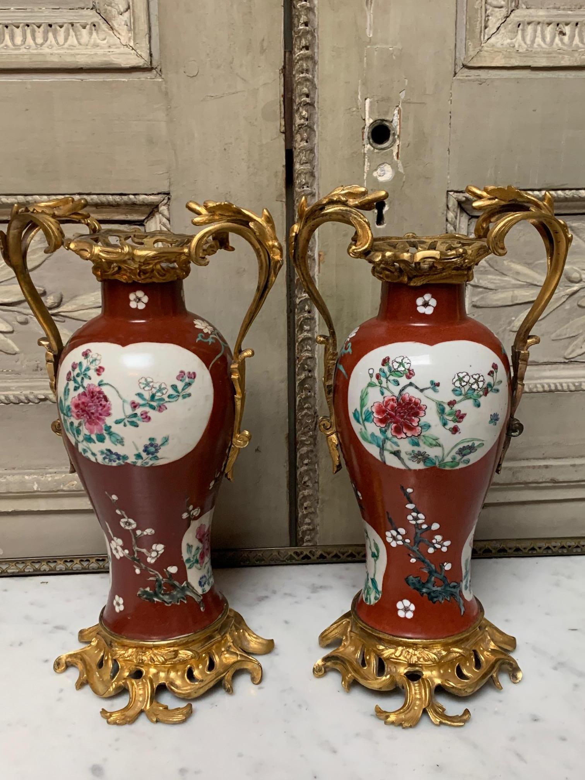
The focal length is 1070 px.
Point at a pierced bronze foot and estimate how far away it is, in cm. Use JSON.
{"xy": [165, 667], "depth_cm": 75.2}
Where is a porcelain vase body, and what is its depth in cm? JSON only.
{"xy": [151, 452], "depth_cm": 71.6}
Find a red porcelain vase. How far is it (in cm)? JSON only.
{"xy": [423, 445], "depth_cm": 71.2}
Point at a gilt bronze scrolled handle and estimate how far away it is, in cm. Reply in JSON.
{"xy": [298, 248], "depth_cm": 73.2}
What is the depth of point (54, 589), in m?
0.903
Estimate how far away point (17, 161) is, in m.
0.845
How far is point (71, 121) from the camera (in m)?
0.839
